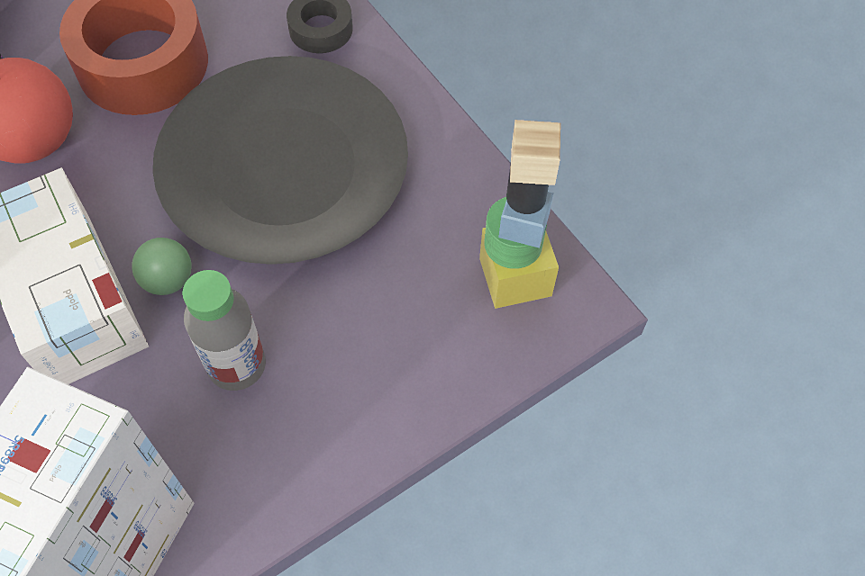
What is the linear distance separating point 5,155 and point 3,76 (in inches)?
2.34

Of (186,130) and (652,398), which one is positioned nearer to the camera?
(186,130)

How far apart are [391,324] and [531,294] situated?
0.350 ft

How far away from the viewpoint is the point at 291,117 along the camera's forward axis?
32.78 inches

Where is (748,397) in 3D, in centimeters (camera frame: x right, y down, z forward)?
(46.9, 16.2, 148.7)

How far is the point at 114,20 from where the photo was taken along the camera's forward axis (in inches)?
33.85

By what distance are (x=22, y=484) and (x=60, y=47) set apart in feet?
1.61

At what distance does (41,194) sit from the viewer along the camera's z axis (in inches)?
28.39

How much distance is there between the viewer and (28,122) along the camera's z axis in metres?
0.76

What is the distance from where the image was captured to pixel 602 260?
1596 millimetres

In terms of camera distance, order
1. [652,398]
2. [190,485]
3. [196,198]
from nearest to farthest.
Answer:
[190,485], [196,198], [652,398]

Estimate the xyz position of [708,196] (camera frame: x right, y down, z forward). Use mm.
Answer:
(456, -151, 1655)

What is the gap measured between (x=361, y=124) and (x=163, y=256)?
0.20 m

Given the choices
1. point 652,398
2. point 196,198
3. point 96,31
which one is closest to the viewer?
point 196,198

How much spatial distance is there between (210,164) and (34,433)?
33.8 cm

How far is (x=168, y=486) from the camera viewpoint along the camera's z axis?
2.050ft

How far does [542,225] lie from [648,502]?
85.2 centimetres

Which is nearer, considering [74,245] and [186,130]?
[74,245]

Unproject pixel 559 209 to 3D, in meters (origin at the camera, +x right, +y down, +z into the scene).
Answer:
(0.207, -0.129, 1.642)

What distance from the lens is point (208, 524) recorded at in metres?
0.68

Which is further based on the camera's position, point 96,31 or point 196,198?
point 96,31

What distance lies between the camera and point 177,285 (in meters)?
0.74

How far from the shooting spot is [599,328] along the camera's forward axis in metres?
0.75
